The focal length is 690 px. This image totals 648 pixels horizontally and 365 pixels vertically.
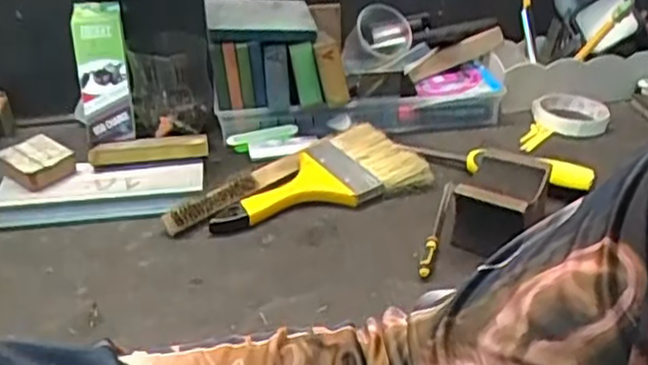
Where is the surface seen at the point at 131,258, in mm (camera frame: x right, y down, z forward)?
(-174, 69, 621)

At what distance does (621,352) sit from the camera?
0.293 m

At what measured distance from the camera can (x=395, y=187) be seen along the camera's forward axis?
710 mm

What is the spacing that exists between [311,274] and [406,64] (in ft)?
1.164

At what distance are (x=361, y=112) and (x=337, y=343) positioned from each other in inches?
18.46

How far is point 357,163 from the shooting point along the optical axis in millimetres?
728

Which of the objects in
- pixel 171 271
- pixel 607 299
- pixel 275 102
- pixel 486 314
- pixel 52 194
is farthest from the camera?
pixel 275 102

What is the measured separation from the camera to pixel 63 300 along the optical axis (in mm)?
567

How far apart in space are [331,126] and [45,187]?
32.9cm

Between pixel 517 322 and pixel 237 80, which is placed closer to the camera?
pixel 517 322

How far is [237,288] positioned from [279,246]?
72 millimetres

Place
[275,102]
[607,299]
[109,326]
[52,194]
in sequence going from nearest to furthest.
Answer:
[607,299], [109,326], [52,194], [275,102]

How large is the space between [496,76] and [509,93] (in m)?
0.030

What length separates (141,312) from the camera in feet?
1.808

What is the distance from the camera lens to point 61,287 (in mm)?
579

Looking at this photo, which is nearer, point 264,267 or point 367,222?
point 264,267

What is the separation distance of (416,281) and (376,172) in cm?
15.6

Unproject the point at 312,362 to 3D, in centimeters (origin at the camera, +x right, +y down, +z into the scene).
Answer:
(-0.6, 9.8, 37.6)

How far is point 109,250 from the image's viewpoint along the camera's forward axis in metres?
0.628

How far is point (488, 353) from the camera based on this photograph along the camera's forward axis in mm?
324

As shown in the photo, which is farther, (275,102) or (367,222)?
(275,102)

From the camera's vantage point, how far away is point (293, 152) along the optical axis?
2.558ft

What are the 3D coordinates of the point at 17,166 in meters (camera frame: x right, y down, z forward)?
(-0.299, -0.016, 0.672)
